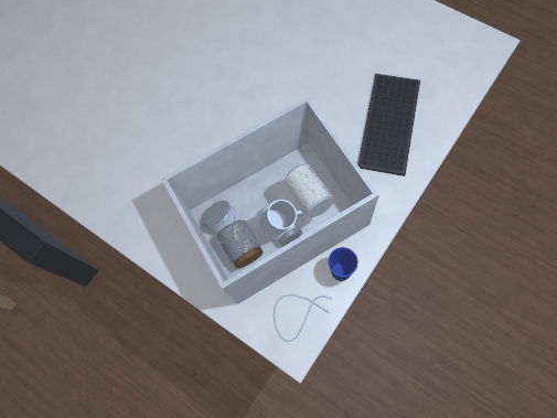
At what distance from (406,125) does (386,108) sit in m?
0.07

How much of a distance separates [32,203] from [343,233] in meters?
1.73

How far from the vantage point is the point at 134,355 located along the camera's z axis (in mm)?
2086

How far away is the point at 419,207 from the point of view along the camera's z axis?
2202 mm

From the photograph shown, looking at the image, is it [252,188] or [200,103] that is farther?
[200,103]

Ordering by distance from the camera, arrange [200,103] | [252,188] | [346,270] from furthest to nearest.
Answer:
[200,103] → [252,188] → [346,270]

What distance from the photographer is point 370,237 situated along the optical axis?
4.276ft

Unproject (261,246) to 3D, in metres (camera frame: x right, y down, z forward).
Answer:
(-0.043, 0.098, 1.315)

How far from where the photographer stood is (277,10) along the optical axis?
5.141 feet

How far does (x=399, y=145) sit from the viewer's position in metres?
1.37

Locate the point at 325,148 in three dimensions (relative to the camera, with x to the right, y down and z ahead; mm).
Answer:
(121, -154, 1267)

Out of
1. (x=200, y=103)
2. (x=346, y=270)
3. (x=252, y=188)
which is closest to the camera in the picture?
(x=346, y=270)

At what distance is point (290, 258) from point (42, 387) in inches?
58.48

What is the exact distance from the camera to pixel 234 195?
4.489ft

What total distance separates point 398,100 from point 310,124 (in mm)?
303

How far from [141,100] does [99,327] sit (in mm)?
1102

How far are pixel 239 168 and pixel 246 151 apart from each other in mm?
72

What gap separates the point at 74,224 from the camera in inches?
90.62

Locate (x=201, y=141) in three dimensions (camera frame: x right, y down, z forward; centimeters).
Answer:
(-22.0, -19.3, 143.4)

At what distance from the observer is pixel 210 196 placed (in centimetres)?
136.0

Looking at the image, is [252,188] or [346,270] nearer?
[346,270]

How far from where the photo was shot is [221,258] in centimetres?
131.3
